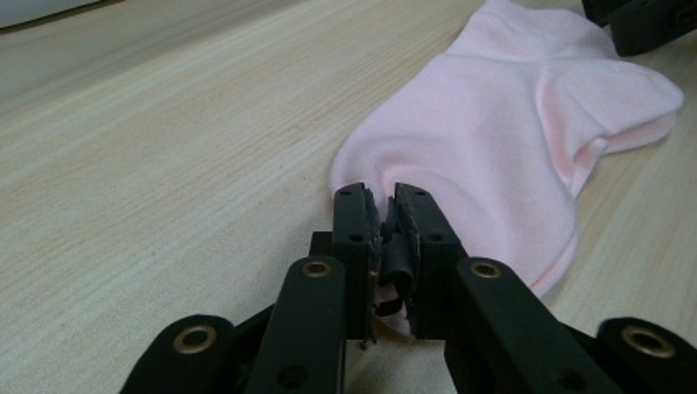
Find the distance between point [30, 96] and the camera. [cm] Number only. 12.7
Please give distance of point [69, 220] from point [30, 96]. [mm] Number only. 58
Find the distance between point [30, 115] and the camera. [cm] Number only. 12.2
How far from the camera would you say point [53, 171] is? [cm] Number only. 11.2
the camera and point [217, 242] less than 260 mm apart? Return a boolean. true
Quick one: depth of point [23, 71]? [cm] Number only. 13.2
